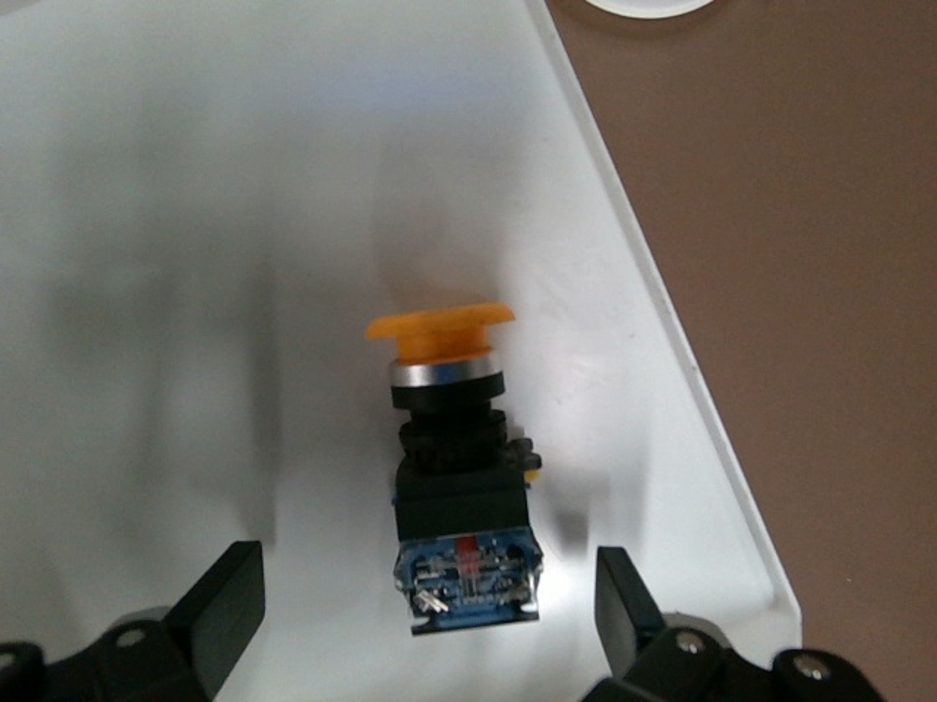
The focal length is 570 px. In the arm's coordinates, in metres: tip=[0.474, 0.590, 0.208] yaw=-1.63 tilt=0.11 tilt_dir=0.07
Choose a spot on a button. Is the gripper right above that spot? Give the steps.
Button: pixel (451, 468)
Spot straight below the gripper: (434, 559)
Gap right in the picture ≈ 0.006 m
Gap up in the picture ≈ 0.031 m
Picture right, in the arm's axes = (cos(yaw), sin(yaw)) = (cos(-1.63), sin(-1.63)) = (-0.059, -0.998)
Picture up, in the arm's axes = (-sin(yaw), cos(yaw)) = (0.998, -0.059)
Move = gap right × picture right + gap up × picture up = 0.006 × (-0.059, -0.998) + 0.031 × (0.998, -0.059) = (0.031, -0.008) m
Target = tip + move = (0.474, 0.590) + (0.031, -0.008) = (0.505, 0.582) m
Distance to move = √(0.031² + (-0.008)²) = 0.032 m
Lined up (within 0.02 m)? 0.032 ≥ 0.02, so no
